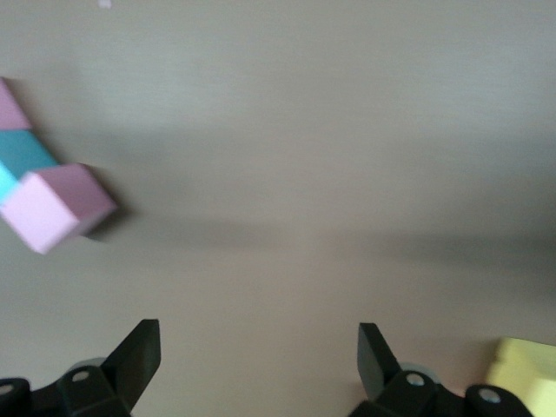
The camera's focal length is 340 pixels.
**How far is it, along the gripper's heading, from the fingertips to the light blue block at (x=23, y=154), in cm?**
About 18.7 centimetres.

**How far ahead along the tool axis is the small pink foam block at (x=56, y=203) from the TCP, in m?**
About 0.153 metres.

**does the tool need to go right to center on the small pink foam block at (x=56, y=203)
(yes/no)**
No.

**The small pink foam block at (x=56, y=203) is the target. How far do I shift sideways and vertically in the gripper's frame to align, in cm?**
Left 19.9 centimetres / up 5.7 centimetres.

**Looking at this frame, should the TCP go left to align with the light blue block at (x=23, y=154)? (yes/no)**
Yes.

